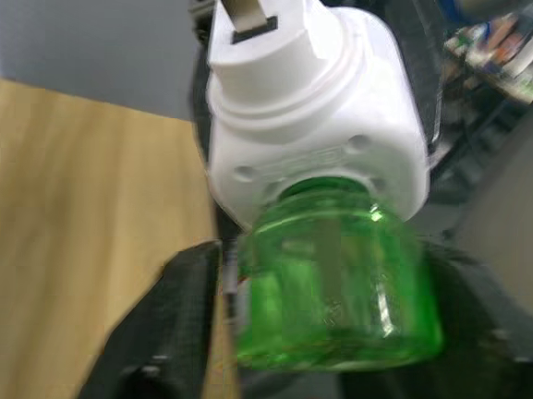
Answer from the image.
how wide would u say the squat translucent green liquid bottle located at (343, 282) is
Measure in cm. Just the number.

3.9

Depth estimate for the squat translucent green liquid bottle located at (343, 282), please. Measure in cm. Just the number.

6.8

